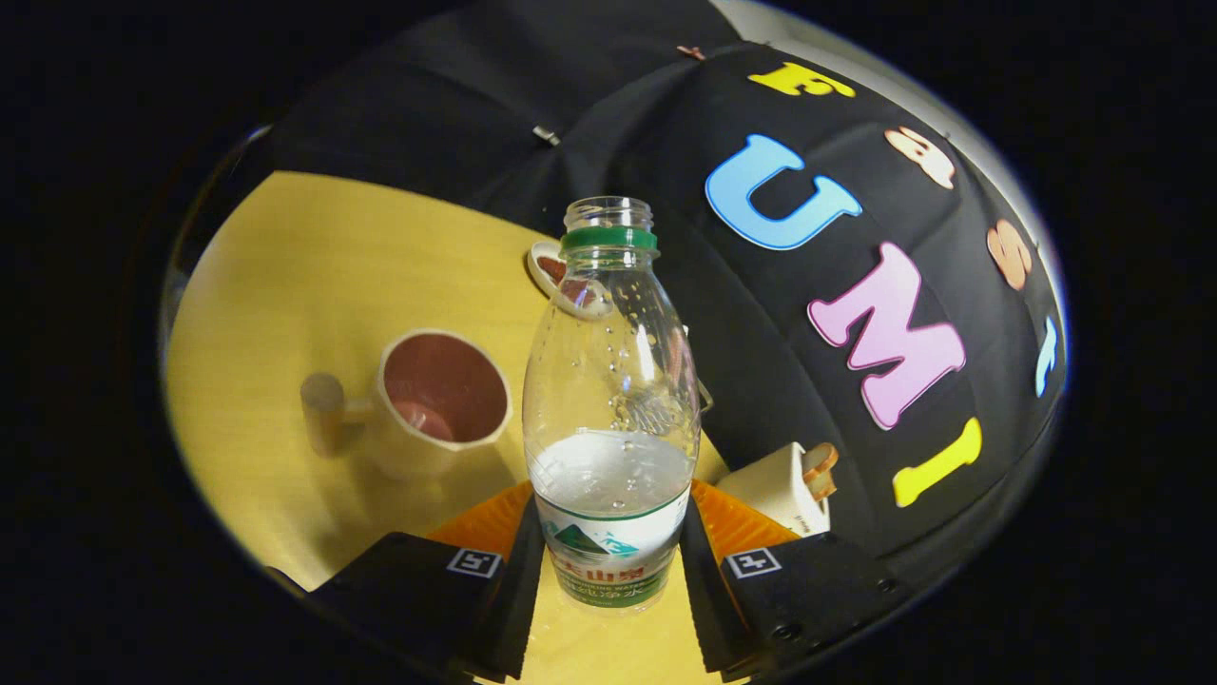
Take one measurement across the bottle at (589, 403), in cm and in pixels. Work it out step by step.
Actual span ≈ 5.7 cm
Edge pixels: (524, 406), (698, 399)
Apparent span = √((698 − 524)² + (406 − 399)²) = 174 px
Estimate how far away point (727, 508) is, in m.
0.105
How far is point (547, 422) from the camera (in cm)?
9.3
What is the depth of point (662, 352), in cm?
9.4
